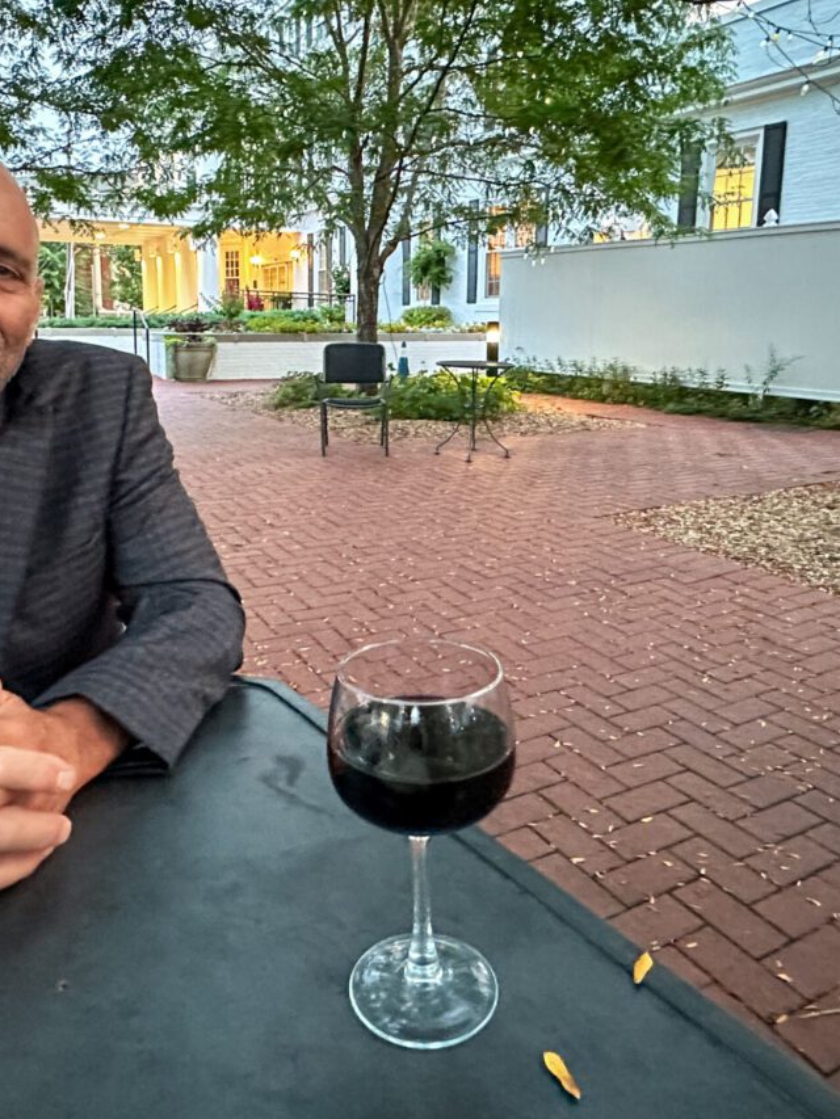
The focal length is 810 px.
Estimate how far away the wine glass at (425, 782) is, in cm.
75.3
